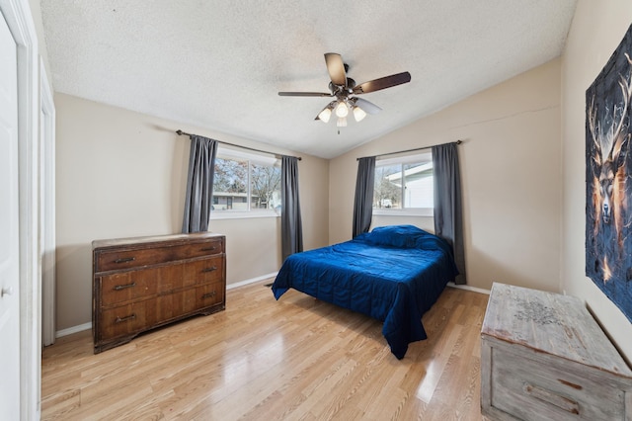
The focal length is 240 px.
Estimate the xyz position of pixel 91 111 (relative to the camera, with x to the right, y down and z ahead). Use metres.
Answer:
(-2.17, -0.96, 2.28)

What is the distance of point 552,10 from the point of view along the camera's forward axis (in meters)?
1.97

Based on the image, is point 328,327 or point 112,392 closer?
point 112,392

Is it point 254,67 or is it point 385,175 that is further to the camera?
point 385,175

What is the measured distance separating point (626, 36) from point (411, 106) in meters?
2.35

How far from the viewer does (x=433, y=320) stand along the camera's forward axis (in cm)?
247

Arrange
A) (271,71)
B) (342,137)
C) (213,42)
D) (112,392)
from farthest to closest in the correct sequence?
(342,137)
(271,71)
(213,42)
(112,392)

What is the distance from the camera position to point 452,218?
3.33m

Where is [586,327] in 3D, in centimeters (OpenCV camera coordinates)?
(148, 64, 129)

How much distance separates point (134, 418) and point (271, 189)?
10.1 feet

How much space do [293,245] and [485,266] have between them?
2815 mm

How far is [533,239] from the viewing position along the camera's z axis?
2871 millimetres

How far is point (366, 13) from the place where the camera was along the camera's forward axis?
1.75 meters

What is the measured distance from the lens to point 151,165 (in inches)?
104

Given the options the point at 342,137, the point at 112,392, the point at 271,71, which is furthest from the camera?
the point at 342,137

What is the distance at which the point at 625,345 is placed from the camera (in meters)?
1.04

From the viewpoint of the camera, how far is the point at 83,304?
2273 mm

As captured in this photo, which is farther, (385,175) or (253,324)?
(385,175)

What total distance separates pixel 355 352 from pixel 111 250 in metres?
2.22

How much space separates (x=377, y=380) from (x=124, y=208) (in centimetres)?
285

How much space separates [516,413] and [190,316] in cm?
267

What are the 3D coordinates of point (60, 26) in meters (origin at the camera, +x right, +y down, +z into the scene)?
(-1.67, -1.21, 1.54)

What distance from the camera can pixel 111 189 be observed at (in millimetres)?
2393
